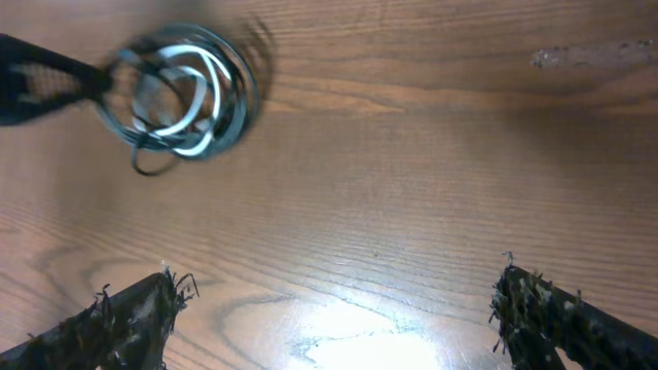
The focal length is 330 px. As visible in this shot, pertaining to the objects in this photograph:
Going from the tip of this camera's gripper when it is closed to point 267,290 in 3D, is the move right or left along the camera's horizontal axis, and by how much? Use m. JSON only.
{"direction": "left", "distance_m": 0.056}

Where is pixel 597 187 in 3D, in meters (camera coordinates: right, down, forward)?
(0.196, 0.003, 0.238)

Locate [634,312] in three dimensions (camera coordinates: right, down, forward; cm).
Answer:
(20.8, 8.7, 22.2)

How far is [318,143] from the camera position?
0.32 m

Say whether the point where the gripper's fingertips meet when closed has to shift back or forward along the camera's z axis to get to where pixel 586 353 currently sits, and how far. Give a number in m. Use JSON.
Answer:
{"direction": "back", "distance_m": 0.031}

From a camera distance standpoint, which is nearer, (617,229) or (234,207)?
(617,229)

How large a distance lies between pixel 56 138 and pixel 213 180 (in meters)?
0.29

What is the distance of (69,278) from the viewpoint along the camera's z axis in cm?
43.1

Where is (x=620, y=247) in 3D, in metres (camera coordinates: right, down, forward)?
(0.204, 0.044, 0.229)

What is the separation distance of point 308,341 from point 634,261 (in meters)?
0.26

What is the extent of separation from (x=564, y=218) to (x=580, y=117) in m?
0.08

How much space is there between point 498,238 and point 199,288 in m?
0.29

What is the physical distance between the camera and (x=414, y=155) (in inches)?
11.34

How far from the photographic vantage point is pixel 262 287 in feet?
1.07

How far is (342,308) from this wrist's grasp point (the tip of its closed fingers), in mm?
215

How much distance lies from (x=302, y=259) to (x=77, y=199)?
33.9cm

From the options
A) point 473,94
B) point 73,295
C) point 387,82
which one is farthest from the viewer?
point 73,295

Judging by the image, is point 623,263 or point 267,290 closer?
point 623,263

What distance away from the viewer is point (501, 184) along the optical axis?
26.1 centimetres

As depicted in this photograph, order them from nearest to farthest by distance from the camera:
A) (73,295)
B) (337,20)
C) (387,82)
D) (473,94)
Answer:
(473,94), (387,82), (337,20), (73,295)

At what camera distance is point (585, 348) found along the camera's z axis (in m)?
0.06

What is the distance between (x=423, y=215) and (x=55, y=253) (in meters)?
0.48

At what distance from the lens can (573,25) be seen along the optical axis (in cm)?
25.6

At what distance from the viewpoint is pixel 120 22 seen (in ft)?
1.49

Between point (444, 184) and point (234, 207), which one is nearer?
point (444, 184)

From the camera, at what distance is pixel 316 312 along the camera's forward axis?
0.996 ft

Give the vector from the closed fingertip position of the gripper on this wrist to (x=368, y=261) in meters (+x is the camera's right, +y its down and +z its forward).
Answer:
(0.038, 0.033, 0.197)
